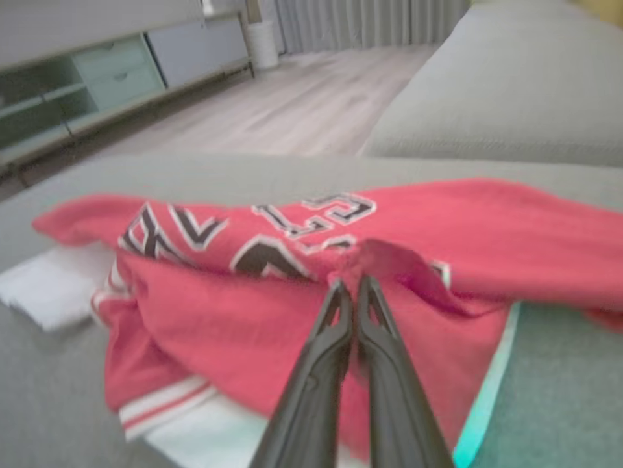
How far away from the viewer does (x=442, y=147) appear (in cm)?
44.9

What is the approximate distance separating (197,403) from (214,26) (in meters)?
2.833

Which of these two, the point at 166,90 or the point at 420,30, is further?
the point at 420,30

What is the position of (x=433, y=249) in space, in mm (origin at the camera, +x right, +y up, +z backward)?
(62, -8, -157)

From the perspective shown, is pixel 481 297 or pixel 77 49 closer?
pixel 481 297

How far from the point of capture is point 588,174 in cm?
24.0

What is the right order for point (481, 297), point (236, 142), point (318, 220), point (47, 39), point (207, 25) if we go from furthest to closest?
point (207, 25) → point (47, 39) → point (236, 142) → point (318, 220) → point (481, 297)

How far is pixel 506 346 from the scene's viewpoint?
12.5cm

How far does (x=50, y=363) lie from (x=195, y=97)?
2808 millimetres

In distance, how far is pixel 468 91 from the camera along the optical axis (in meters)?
0.504

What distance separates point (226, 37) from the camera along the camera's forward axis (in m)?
2.550

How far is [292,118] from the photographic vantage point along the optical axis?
1787 millimetres

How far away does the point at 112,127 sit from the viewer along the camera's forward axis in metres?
2.331

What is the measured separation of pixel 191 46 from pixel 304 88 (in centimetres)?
77.2

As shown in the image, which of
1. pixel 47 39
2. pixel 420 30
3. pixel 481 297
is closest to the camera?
pixel 481 297

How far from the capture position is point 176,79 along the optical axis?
223.0cm

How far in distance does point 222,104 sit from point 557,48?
2.105m

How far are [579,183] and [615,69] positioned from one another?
1.487ft

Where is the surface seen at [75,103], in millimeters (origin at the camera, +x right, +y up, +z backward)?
(-1231, 679, -1849)

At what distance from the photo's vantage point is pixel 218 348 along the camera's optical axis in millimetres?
146

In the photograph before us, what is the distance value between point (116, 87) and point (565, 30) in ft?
6.893

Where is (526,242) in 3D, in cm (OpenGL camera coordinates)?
(10.7, -0.4, -14.8)
